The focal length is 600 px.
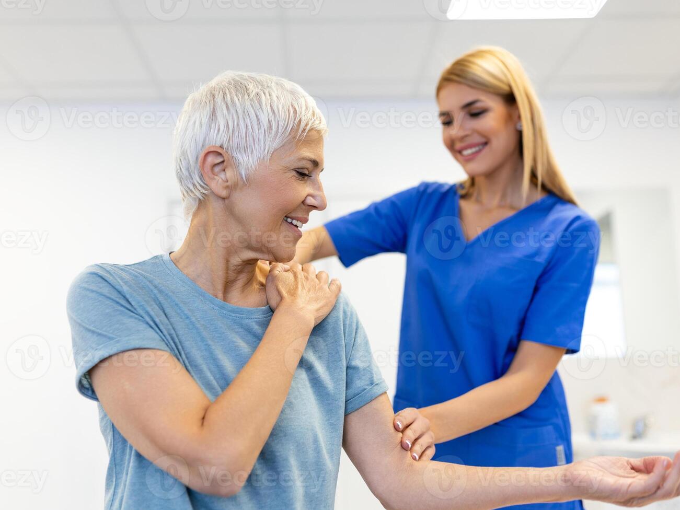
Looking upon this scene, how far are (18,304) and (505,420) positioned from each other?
8.06ft

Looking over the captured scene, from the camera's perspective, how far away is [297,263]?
1129mm

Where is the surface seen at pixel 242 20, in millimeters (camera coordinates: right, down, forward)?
(-381, -915, 2360)

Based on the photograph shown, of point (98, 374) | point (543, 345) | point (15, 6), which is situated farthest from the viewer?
point (15, 6)

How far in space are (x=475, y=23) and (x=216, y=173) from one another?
1821 millimetres

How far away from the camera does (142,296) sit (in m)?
0.90

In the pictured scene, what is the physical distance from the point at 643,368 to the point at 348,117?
1.89m

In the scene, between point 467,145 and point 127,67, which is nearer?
point 467,145

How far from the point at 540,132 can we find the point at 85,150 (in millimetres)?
2375

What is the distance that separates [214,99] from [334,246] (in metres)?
0.66

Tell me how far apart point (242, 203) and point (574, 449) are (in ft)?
7.32

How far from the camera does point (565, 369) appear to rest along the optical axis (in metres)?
2.85

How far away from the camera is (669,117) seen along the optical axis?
10.2 feet

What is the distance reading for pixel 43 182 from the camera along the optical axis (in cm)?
296

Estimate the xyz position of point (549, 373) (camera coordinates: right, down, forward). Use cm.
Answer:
(45, 25, 128)

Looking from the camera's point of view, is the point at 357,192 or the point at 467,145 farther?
the point at 357,192

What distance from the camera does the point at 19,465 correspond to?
2.77 metres

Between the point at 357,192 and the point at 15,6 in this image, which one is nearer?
the point at 15,6

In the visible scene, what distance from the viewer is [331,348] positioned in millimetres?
1026

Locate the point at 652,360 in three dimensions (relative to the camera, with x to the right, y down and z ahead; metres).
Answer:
(1.48, 0.50, 2.86)

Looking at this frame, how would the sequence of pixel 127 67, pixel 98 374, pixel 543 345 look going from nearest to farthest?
pixel 98 374
pixel 543 345
pixel 127 67

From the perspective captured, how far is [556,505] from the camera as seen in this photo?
1217mm

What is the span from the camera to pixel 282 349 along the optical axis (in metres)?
0.85
